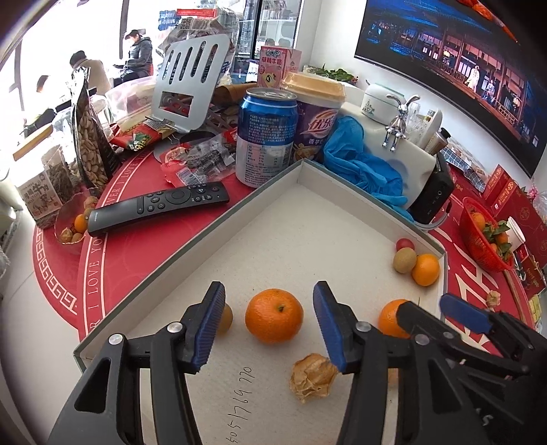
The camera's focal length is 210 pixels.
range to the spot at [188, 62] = 20 cm
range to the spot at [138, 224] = 19 cm
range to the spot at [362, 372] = 5 cm
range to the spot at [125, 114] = 27 cm
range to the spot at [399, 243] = 20 cm
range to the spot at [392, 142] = 21 cm
